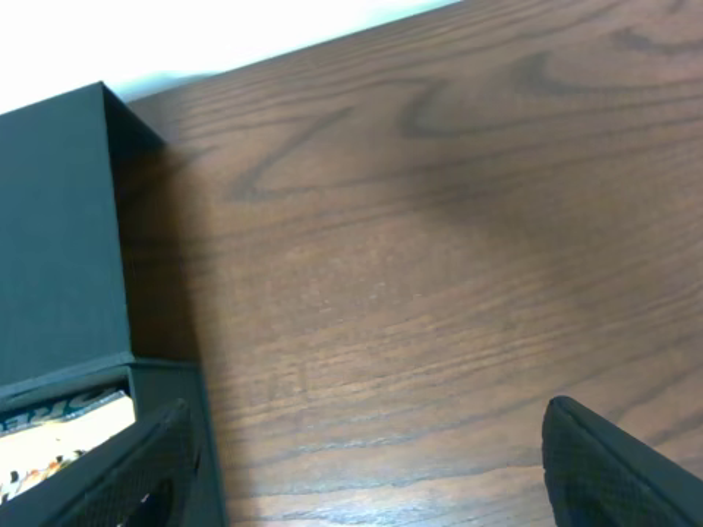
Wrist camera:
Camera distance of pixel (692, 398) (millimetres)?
282
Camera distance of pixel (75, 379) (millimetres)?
267
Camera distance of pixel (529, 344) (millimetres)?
304
